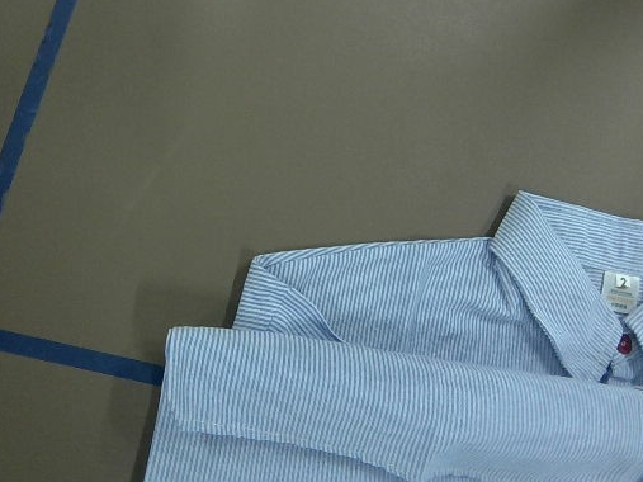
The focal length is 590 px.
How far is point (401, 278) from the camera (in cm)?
33.7
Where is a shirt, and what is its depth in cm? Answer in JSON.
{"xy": [511, 301], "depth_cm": 34.7}
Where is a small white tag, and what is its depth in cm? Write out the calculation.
Position in the image: (622, 288)
Opposite edges: (618, 312), (622, 274)
Size in pixels = √((622 − 618)² + (312 − 274)²) = 38 px
True size ≈ 2.4 cm
Depth = focal length × true size / size in pixels = 590 × 2.4 / 38 = 37.3 cm
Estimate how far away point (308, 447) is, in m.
0.285
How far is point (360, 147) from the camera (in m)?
0.348
